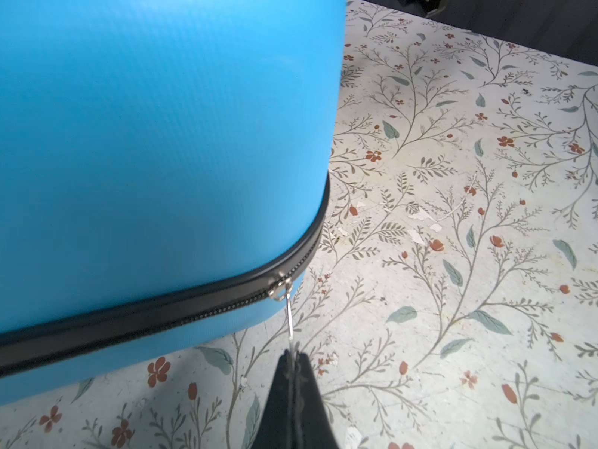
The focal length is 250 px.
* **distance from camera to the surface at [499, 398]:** 17.5 centimeters.
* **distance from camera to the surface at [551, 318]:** 20.3 centimeters.
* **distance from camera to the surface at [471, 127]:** 32.1 centimeters.
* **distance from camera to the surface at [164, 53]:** 4.9 centimeters.
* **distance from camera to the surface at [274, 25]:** 5.4 centimeters.
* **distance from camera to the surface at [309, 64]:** 6.1 centimeters.
